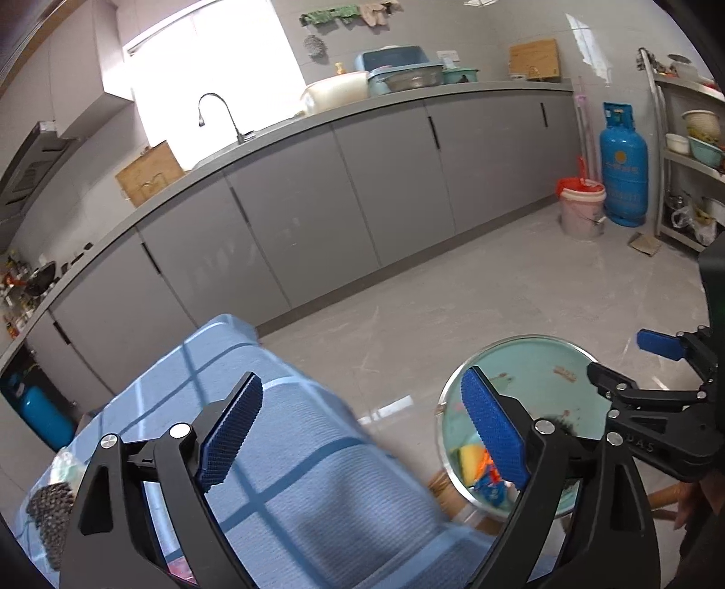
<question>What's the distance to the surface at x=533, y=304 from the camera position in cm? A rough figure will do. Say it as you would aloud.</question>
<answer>eighty-six centimetres</answer>
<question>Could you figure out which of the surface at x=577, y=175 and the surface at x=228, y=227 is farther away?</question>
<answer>the surface at x=577, y=175</answer>
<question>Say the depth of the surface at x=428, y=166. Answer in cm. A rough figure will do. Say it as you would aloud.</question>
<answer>one hundred seven centimetres</answer>
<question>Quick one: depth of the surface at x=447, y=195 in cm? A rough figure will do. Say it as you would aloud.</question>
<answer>one hundred sixteen centimetres</answer>
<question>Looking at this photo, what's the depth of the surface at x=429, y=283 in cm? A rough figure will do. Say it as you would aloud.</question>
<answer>one hundred fifteen centimetres</answer>
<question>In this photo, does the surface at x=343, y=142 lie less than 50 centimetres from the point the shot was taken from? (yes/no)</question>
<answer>no</answer>
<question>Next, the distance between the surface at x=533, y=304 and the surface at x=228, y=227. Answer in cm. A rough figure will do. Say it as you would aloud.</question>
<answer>one hundred fifteen centimetres</answer>
